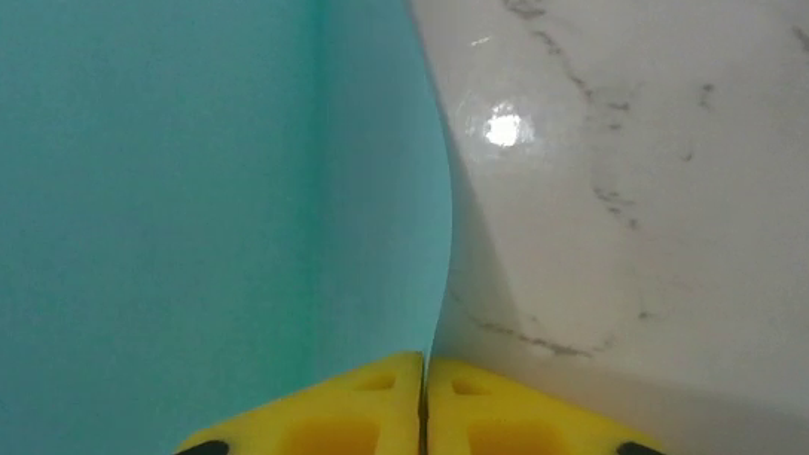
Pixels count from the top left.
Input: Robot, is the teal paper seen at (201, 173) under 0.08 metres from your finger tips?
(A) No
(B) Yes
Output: (B) Yes
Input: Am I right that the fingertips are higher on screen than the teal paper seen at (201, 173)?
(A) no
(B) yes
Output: (A) no
